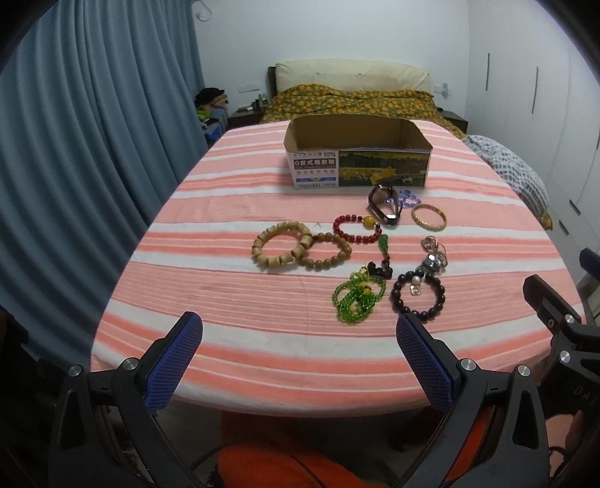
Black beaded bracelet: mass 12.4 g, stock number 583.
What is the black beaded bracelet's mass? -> The black beaded bracelet's mass is 12.4 g.
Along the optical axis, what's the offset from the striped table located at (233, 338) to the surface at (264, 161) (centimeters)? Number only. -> 27.5
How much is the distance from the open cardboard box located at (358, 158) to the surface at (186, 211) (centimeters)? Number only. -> 32.3
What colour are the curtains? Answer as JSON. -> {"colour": "blue"}
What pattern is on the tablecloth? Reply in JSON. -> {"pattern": "stripes"}
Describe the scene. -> A table in a bedroom holds an open cardboard box and a spread of beaded bracelets and other jewellery. Behind it are a bed, a long curtain on the left and white wardrobes on the right. Two dark gripper fingers reach in from the bottom of the view.
